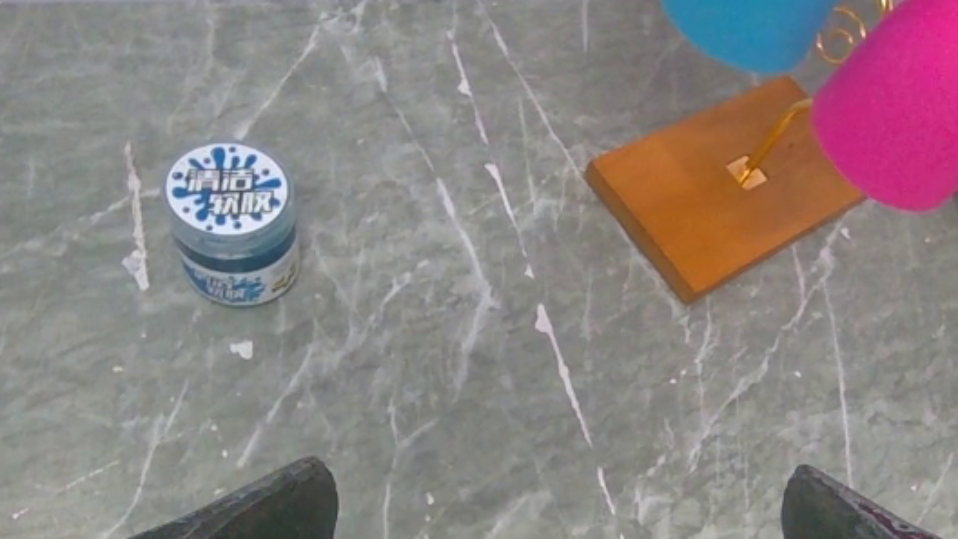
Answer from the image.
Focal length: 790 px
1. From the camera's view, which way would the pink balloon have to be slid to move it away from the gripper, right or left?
Right.
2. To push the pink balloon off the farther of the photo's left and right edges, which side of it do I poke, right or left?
Right.
